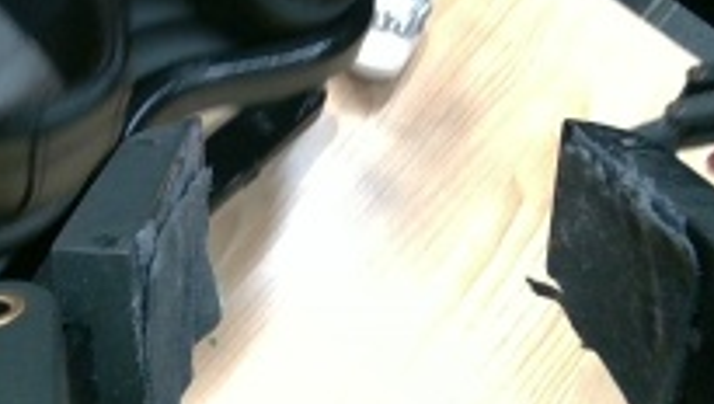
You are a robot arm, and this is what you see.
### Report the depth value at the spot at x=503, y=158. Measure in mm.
It's roughly 446 millimetres from the lens.

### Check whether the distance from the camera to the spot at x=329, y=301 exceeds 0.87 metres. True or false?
false

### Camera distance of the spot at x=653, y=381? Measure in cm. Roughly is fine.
It's roughly 8 centimetres from the lens.

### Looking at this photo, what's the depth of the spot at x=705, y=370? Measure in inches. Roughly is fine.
About 3 inches from the camera.

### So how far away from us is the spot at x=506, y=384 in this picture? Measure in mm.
About 371 millimetres.

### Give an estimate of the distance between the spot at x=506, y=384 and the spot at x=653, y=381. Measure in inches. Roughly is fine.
Roughly 12 inches.

